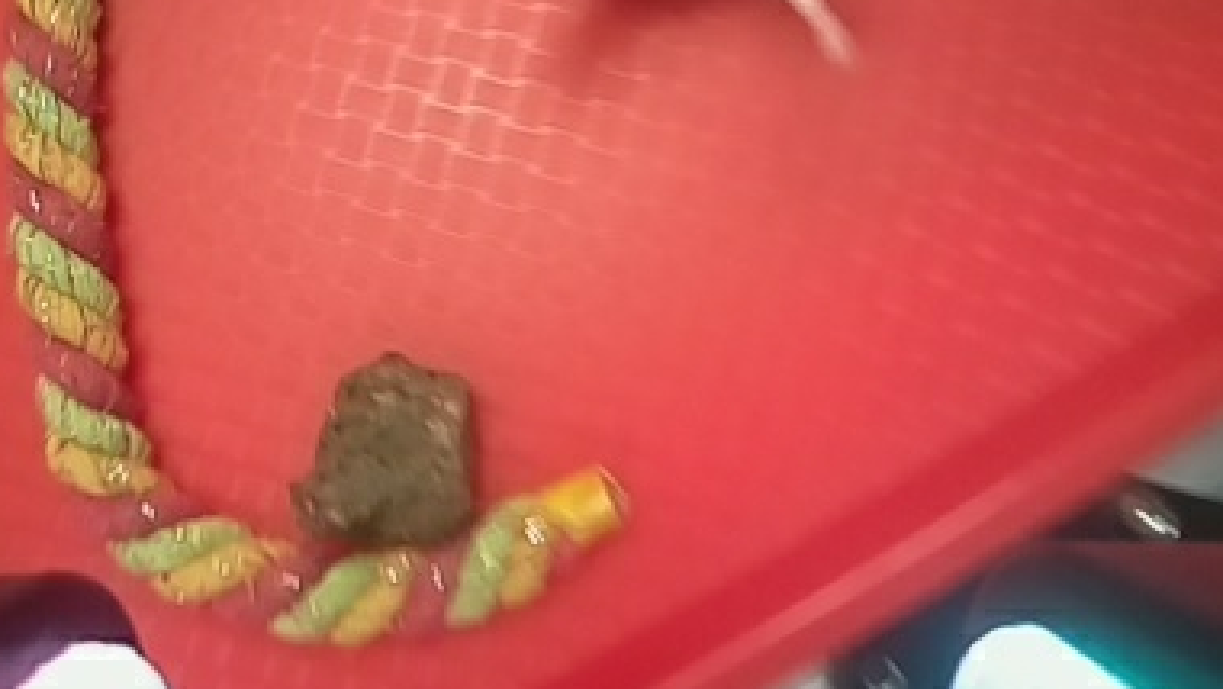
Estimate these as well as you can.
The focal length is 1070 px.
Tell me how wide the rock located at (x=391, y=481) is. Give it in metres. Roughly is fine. 0.03 m
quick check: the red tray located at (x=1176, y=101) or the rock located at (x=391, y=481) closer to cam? the rock
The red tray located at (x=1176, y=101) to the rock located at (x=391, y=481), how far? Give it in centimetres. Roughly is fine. 19 cm
